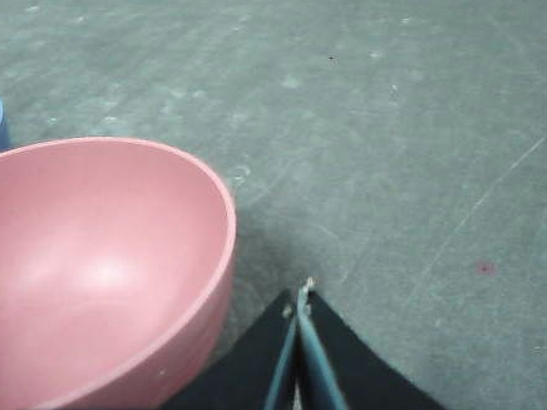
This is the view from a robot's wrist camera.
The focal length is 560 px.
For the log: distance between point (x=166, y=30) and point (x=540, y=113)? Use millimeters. 369 mm.
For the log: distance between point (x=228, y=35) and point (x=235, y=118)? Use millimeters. 166 mm.
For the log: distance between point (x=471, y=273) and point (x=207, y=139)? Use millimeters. 209 mm.
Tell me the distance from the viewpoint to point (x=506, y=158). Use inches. 14.1 in.
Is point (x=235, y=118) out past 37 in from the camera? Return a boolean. False
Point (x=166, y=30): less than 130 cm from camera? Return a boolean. True
